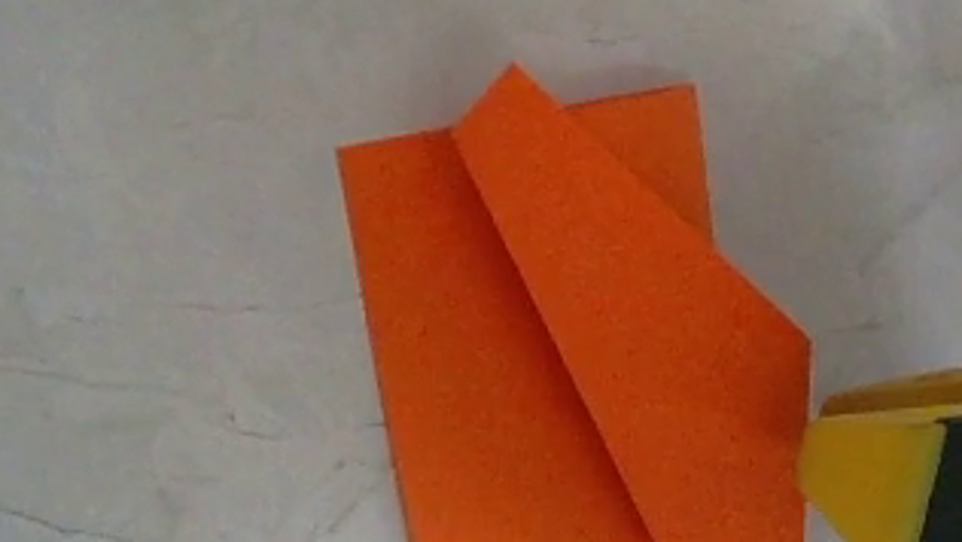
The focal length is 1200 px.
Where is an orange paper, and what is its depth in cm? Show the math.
Pixel: (592, 388)
Edges: (398, 485), (805, 408)
Size in pixels = √((805 − 398)² + (485 − 408)²) = 414 px
True size ≈ 9.2 cm
Distance = focal length × true size ÷ size in pixels = 1200 × 9.2 ÷ 414 = 26.7 cm
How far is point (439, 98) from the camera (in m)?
0.244
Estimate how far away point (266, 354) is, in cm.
22.0
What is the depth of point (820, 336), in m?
0.328
